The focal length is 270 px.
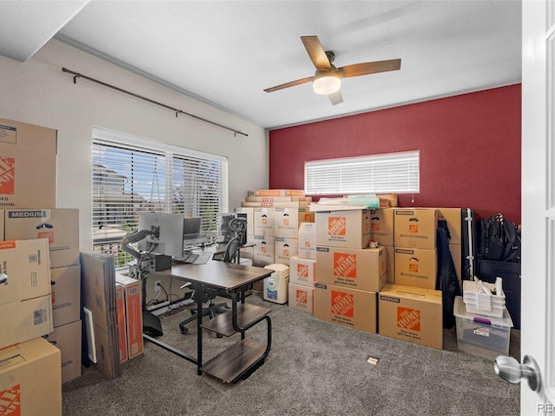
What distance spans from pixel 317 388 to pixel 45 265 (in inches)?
79.9

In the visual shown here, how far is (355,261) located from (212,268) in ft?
4.81

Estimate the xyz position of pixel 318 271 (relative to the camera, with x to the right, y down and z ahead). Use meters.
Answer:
(0.47, 0.74, 3.11)

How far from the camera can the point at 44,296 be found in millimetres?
1843

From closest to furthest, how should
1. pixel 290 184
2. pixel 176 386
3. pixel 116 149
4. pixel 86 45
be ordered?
pixel 176 386
pixel 86 45
pixel 116 149
pixel 290 184

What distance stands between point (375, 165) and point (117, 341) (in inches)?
147

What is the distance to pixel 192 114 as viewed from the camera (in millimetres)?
3708

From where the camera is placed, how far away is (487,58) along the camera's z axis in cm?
263

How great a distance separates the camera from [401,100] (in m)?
3.68

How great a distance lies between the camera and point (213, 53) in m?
2.66

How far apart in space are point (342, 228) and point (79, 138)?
277 centimetres

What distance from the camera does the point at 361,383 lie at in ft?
6.38

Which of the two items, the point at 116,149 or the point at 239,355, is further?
the point at 116,149

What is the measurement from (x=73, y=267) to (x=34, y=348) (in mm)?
579

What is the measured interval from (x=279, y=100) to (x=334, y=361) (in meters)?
3.19

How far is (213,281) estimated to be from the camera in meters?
2.04

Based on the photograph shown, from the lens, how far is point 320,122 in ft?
14.9

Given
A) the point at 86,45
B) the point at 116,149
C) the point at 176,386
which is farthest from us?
the point at 116,149

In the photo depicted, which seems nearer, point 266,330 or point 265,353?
point 265,353

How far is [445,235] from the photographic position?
2998mm

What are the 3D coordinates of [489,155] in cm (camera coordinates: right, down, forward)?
(262, -65, 326)

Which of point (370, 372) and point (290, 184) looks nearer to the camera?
point (370, 372)

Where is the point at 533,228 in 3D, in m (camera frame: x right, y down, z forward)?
(0.56, 0.05, 0.57)
